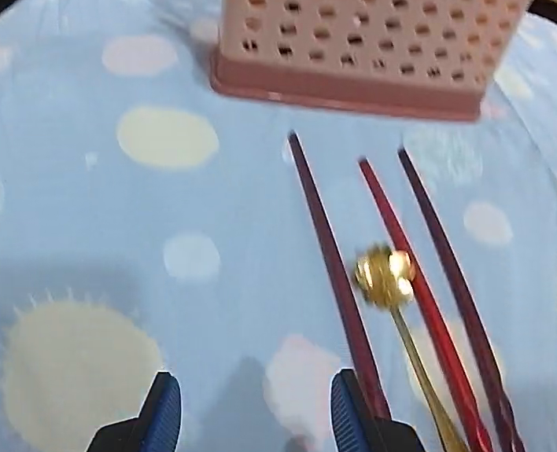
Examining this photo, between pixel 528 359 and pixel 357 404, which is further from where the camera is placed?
pixel 528 359

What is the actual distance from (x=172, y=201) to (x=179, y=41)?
15.4 cm

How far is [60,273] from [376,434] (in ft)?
0.472

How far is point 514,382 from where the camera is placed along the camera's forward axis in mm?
181

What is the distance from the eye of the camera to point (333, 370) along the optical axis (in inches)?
6.90

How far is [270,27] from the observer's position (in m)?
0.251

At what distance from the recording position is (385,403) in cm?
16.6

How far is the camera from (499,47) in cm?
27.2

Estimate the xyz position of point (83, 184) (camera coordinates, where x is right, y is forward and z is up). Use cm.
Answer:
(-9.2, 21.6, 2.1)

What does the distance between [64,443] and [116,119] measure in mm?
173

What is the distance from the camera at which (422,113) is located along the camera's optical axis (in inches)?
11.80

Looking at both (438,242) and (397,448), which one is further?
(438,242)

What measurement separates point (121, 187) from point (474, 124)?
0.757ft

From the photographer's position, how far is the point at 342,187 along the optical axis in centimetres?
24.3

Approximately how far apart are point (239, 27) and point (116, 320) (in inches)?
6.72

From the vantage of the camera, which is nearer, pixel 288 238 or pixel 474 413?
pixel 474 413

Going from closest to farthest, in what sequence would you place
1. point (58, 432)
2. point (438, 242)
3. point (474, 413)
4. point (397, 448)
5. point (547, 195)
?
point (397, 448), point (58, 432), point (474, 413), point (438, 242), point (547, 195)

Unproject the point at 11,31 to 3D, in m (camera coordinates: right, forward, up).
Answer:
(-0.200, 0.307, 0.152)

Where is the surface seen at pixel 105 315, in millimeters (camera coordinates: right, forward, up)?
(-66, 174, -34)

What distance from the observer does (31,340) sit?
0.526ft

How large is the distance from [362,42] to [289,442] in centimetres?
21.2

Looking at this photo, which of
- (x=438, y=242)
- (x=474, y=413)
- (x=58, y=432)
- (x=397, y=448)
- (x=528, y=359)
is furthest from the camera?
(x=438, y=242)

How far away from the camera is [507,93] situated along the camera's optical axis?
35.2cm
